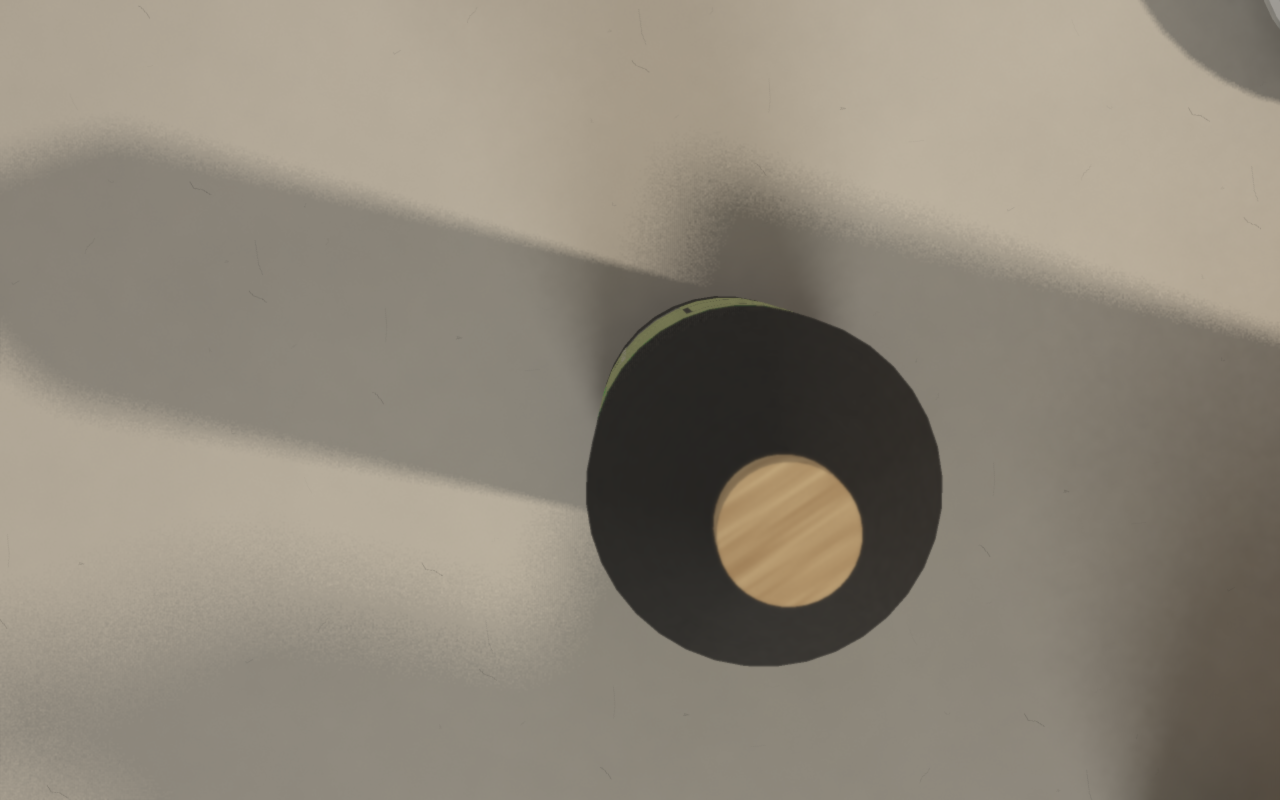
**Question:** Taking 24cm as the threshold, is the bottle located at (760, 482) beyond it from the camera? Answer yes or no.
**Answer:** yes

**Question:** Report the depth value at point (821, 432). Use cm.
**Answer:** 43.5

**Question:** what depth is point (649, 338) at
Use cm.
**Answer:** 56.3

**Question:** How far is it from point (821, 432) over to the bottle located at (760, 482) (cm)?
**Answer:** 3.9

**Question:** In this picture, how far from the camera is point (1213, 42) (cm)?
**Answer:** 70.3

**Question:** Checking: how far is point (730, 666) from my camera right now (cm)?
**Answer:** 71.9

**Question:** Quick one: depth of point (695, 387) (cm)?
**Answer:** 45.6

**Question:** Farther one, point (625, 439) or point (746, 758)?
**Answer:** point (746, 758)

